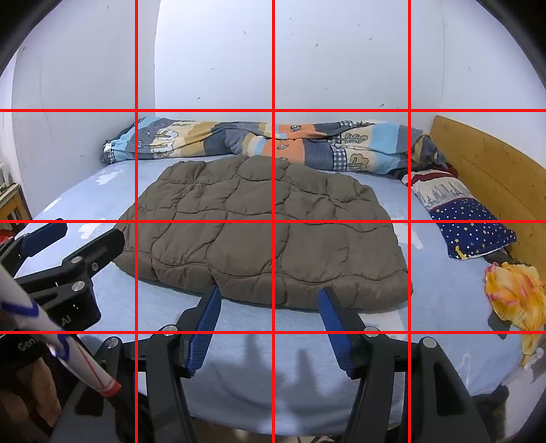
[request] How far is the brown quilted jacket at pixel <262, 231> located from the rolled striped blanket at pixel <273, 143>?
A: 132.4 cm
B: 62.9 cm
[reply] B: 62.9 cm
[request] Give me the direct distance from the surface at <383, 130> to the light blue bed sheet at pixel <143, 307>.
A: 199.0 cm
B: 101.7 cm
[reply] B: 101.7 cm
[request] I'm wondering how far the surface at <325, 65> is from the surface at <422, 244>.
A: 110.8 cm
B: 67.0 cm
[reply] A: 110.8 cm
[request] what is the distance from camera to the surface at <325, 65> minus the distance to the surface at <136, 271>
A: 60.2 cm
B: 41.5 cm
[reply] A: 60.2 cm
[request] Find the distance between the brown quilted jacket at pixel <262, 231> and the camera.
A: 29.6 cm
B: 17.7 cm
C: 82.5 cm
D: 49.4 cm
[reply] A: 29.6 cm
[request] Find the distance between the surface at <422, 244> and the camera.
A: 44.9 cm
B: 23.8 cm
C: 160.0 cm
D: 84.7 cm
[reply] A: 44.9 cm
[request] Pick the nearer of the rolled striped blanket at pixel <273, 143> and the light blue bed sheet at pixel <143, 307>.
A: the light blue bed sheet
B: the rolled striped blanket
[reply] A: the light blue bed sheet
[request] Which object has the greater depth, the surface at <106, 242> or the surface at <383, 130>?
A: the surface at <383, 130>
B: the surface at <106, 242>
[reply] A: the surface at <383, 130>
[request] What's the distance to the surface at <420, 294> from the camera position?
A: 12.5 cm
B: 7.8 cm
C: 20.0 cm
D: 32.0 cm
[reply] D: 32.0 cm
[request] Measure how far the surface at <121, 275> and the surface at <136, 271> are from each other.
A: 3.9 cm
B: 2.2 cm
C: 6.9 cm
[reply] C: 6.9 cm
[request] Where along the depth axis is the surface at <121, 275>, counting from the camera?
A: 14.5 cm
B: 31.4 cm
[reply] B: 31.4 cm
